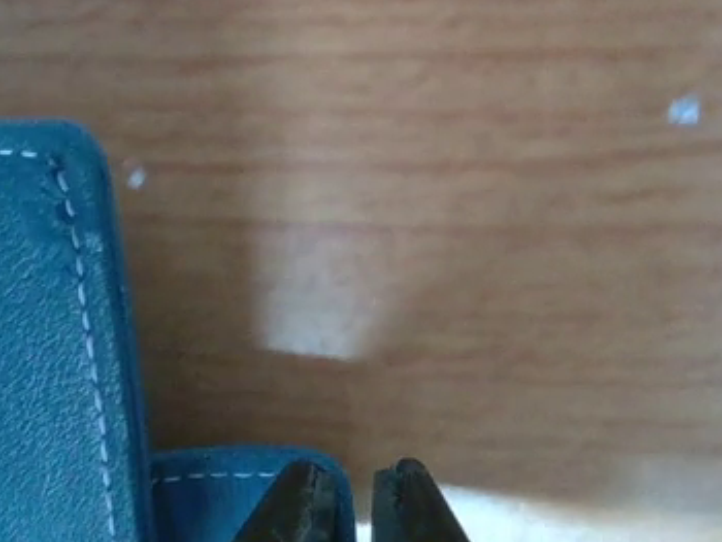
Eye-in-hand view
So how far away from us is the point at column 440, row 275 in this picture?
about 0.096m
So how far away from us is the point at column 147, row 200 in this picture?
about 0.100m
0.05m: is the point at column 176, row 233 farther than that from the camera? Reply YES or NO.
YES
